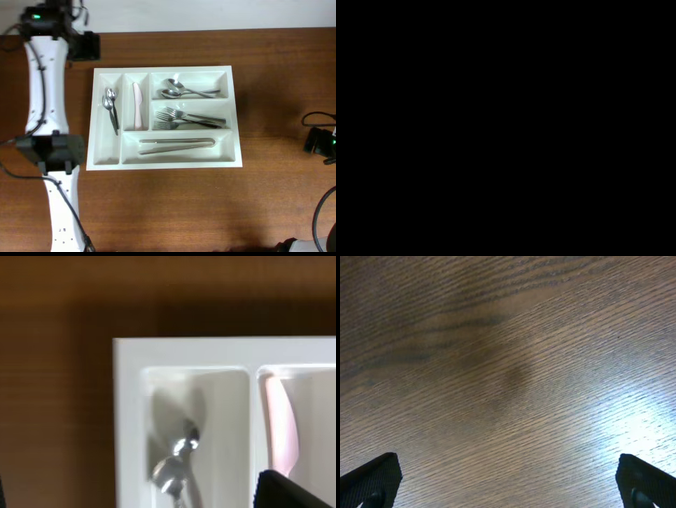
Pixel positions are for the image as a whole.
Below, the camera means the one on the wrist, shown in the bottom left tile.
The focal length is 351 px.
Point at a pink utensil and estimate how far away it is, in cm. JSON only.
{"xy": [281, 430], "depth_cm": 28.6}
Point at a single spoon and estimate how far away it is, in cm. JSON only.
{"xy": [176, 475], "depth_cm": 28.7}
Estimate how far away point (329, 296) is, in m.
0.29
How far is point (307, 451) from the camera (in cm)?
28.5
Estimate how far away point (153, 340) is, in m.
0.24
